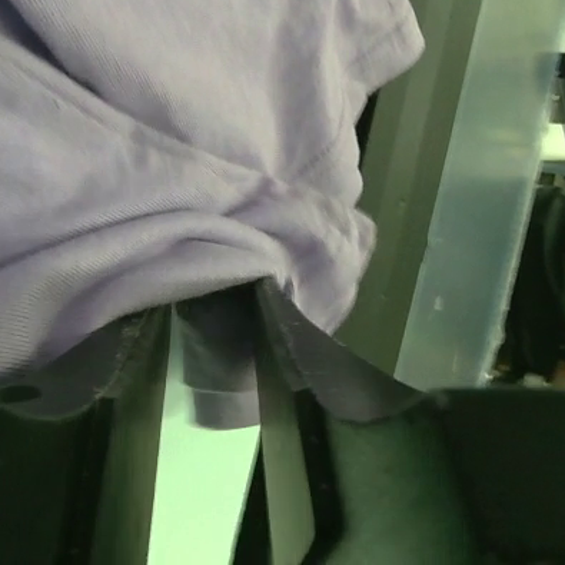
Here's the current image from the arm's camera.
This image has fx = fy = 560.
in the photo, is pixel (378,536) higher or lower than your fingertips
lower
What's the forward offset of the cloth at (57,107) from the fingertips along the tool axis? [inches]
approximately 0.4 in
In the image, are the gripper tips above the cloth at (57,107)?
no
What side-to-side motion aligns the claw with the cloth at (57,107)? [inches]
left: 1.2 in
